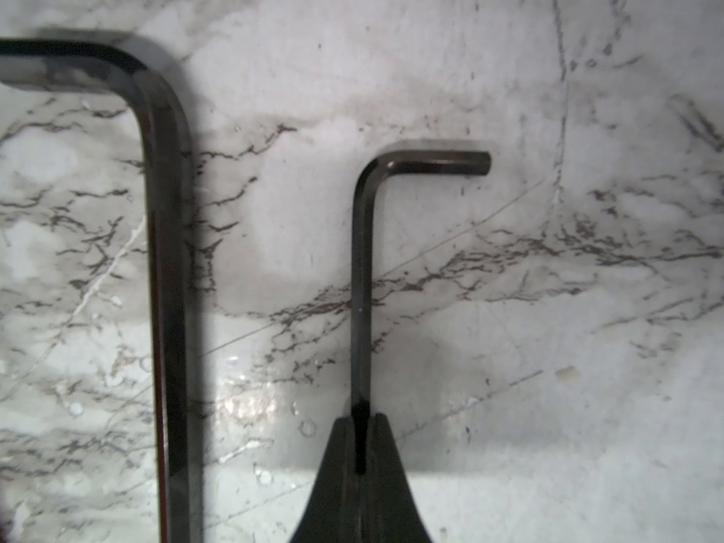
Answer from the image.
Can the camera see the thin black L-shaped hex key right now? Answer in JSON. Answer: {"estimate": true}
In three-dimensional space, how far apart are the surface at <392, 315> and the surface at <183, 53> (cm)? Answer in JSON. Answer: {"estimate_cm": 8.5}
Distance from camera to the surface at <391, 264>: does it exceed 20 cm? Answer in JSON. Answer: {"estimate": false}
